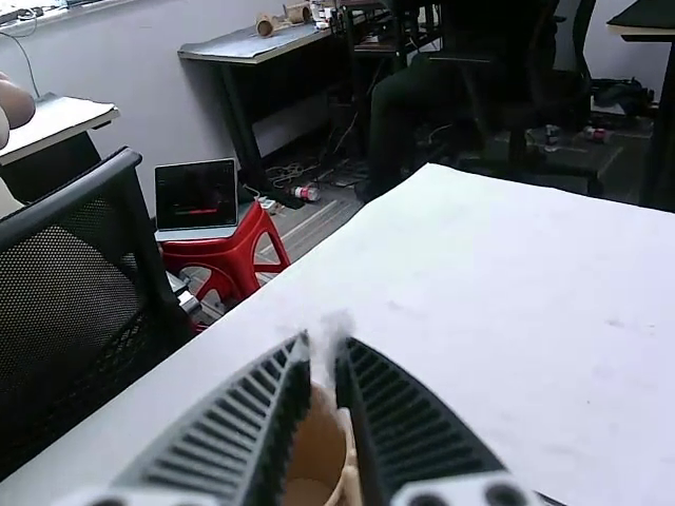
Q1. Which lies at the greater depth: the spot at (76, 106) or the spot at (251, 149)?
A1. the spot at (251, 149)

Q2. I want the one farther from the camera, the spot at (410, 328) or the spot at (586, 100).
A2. the spot at (586, 100)

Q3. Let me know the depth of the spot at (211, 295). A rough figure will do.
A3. 1.7 meters

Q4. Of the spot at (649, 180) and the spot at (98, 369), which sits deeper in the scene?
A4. the spot at (649, 180)

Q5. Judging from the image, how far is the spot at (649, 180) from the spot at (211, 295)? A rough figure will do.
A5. 1.4 meters

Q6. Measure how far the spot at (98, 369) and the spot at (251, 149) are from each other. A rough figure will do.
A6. 1.8 meters

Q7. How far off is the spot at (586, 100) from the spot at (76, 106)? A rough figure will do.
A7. 1.8 meters

